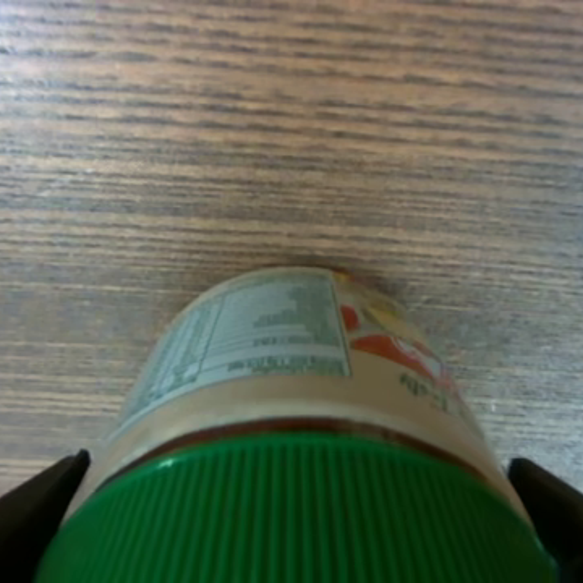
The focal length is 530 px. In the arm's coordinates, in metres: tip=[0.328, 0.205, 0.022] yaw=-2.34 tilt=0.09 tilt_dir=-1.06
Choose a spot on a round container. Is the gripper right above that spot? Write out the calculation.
Round container: at (293, 467)
Where the gripper would land: (294, 391)
Error right in the image: about -0.001 m
Error up in the image: about 0.030 m, after correcting for the viewing angle (in raw pixels, the point is below the landing spot)
Image right, in the arm's axes = (cos(yaw), sin(yaw)) = (cos(-2.34), sin(-2.34)) = (-0.696, -0.718)
Image up, in the arm's axes = (-sin(yaw), cos(yaw)) = (0.718, -0.696)
Move = error right * image right + error up * image up = -0.001 * (-0.696, -0.718) + 0.030 * (0.718, -0.696) = (0.022, -0.020) m
Target = tip + move = (0.328, 0.205) + (0.022, -0.020) = (0.350, 0.185) m
Length of the move = sqrt(0.022^2 + (-0.020)^2) = 0.030 m
Lined up (within 0.02 m)? 0.030 >= 0.02, so no
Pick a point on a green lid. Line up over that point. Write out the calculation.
Green lid: at (272, 507)
Where the gripper would land: (294, 391)
Error right in the image: about -0.003 m
Error up in the image: about 0.029 m, after correcting for the viewing angle (in raw pixels, the point is below the landing spot)
Image right, in the arm's axes = (cos(yaw), sin(yaw)) = (cos(-2.34), sin(-2.34)) = (-0.696, -0.718)
Image up, in the arm's axes = (-sin(yaw), cos(yaw)) = (0.718, -0.696)
Move = error right * image right + error up * image up = -0.003 * (-0.696, -0.718) + 0.029 * (0.718, -0.696) = (0.023, -0.018) m
Target = tip + move = (0.328, 0.205) + (0.023, -0.018) = (0.351, 0.187) m
Length of the move = sqrt(0.023^2 + (-0.018)^2) = 0.029 m
Already lined up (within 0.02 m)? 0.029 >= 0.02, so no
